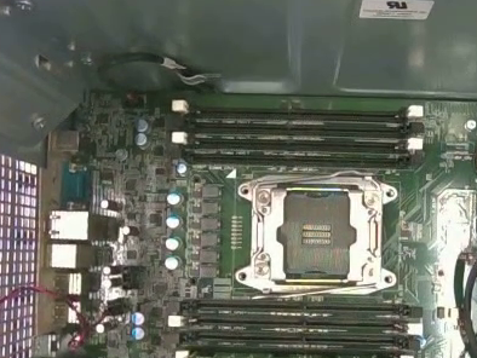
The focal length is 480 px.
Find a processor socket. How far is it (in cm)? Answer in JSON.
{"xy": [316, 229], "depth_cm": 31.1}
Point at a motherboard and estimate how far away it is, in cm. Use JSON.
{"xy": [265, 255], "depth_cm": 30.9}
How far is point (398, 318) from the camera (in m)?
0.308
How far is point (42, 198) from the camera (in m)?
0.282
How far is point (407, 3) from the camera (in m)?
0.199
